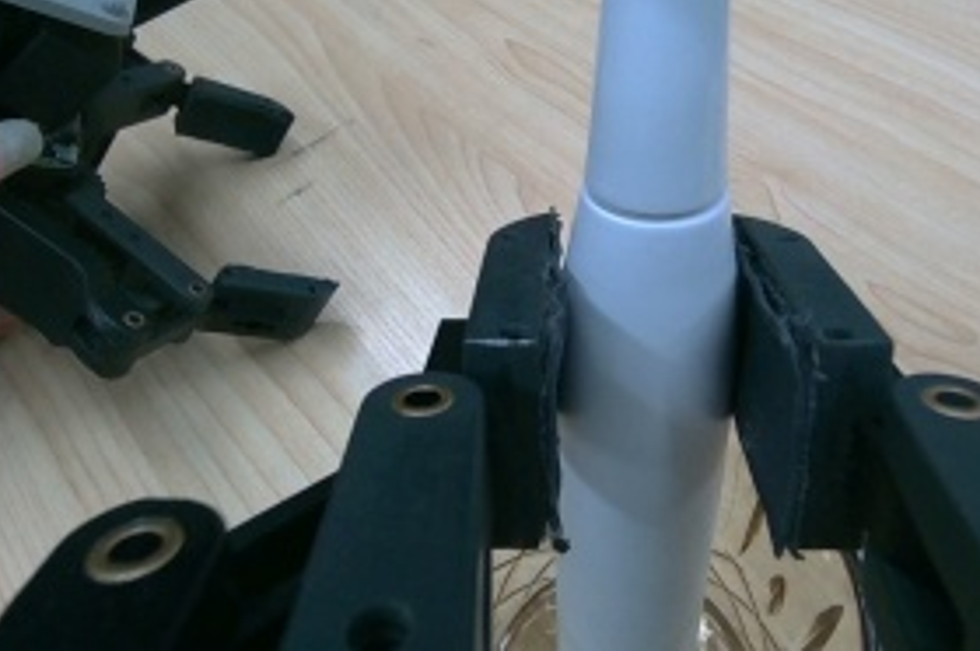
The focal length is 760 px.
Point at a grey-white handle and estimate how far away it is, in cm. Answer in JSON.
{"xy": [659, 127], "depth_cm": 7.9}
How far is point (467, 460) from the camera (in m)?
0.063
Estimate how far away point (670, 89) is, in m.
0.078
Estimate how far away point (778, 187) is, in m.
0.280
